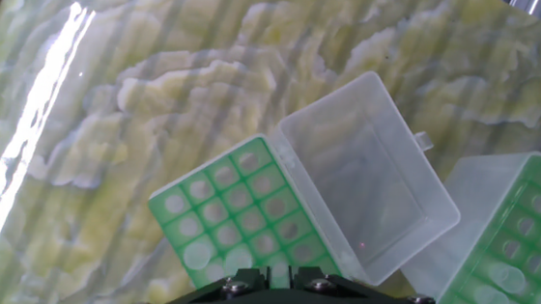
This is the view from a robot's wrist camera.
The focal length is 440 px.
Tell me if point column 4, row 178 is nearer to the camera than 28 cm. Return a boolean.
False
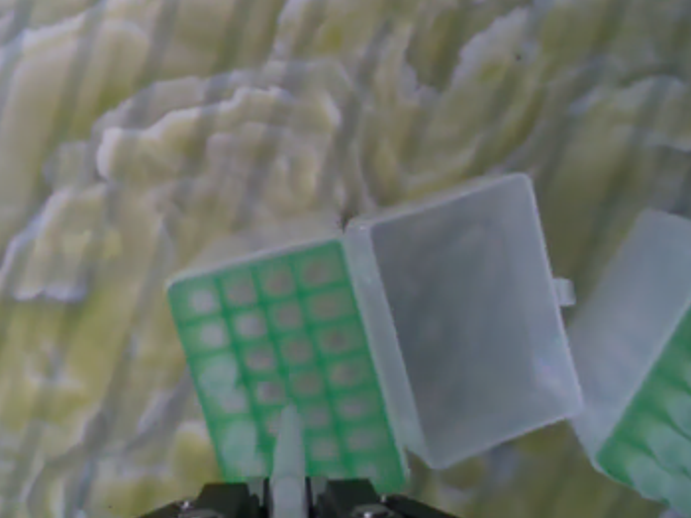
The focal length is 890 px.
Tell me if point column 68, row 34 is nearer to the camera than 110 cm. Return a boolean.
True
